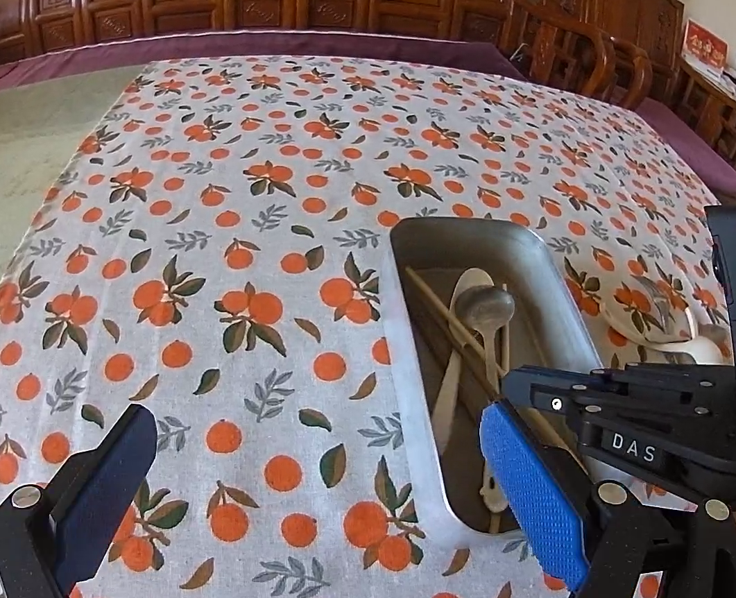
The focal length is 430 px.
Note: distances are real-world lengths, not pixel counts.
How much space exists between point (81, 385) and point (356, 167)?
32.1 centimetres

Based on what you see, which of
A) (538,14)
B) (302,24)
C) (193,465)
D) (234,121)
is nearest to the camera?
(193,465)

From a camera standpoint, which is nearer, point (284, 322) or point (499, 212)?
point (284, 322)

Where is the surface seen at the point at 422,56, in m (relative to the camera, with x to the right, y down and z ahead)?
(0.163, -0.647, 1.011)

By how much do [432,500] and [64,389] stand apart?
236 millimetres

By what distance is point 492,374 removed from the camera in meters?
0.268

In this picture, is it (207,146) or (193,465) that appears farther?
(207,146)

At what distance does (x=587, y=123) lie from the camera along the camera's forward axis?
0.626 metres

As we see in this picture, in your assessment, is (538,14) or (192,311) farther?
(538,14)

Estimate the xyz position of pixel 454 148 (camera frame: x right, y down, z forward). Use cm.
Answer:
(10.4, -17.5, 47.5)

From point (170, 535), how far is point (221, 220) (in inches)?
9.95

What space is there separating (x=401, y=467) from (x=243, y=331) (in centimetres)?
13.7

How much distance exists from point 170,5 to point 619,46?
1282mm

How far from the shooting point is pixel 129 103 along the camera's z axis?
18.71 inches

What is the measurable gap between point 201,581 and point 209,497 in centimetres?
5.0

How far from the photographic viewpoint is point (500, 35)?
1.167m

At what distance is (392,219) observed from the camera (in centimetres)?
37.3

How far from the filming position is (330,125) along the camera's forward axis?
47.1cm

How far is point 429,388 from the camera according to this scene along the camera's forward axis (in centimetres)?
27.2

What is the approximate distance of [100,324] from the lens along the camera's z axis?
0.262 metres

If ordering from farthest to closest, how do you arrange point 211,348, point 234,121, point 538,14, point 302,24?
point 302,24, point 538,14, point 234,121, point 211,348

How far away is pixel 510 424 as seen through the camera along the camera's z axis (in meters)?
0.105

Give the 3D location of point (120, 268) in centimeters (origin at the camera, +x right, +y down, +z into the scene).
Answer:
(-19.5, -2.3, 29.6)
